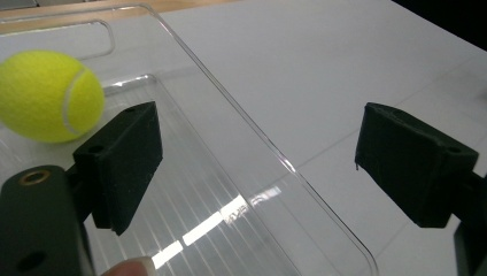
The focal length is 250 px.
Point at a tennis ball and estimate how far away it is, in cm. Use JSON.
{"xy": [51, 90], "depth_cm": 16.2}
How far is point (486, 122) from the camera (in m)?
0.334
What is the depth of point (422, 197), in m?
0.074
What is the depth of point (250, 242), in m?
0.177
